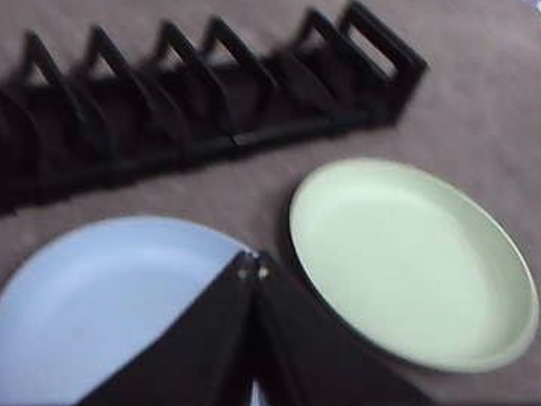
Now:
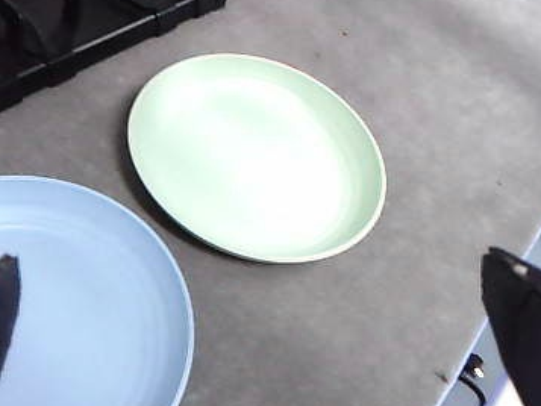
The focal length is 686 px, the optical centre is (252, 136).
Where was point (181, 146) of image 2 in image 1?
[335, 236]
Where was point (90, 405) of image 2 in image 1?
out of view
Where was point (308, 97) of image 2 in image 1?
[465, 221]
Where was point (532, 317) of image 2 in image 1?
on the gripper
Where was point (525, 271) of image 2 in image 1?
on the gripper
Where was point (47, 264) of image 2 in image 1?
hidden
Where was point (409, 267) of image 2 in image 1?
out of view
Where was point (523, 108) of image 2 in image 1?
out of view
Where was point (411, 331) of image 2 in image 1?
out of view
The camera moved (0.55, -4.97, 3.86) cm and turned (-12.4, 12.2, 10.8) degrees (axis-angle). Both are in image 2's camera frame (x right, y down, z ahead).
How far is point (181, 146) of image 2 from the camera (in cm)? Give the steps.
Match in image 1: (335, 236)
Lens distortion: small
Without the rotation = (335, 236) rotated by (12.4, -12.2, -10.8) degrees = (192, 84)
Parallax in y = 84 − 146 = -62 px
Pixels from centre = 84 − 136 = -52 px
Depth = (focal length × move down − pixels from centre × move ahead) ÷ parallax = (686 × (-4.97) − (-52) × 3.86) ÷ (-62) = (-3409.42 − (-200.72)) ÷ (-62) = -3208.7 ÷ (-62) = 51.8 cm
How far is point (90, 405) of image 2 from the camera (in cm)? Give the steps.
Match in image 1: out of view, so can't triangulate
Estimated depth ≈ 37.5 cm
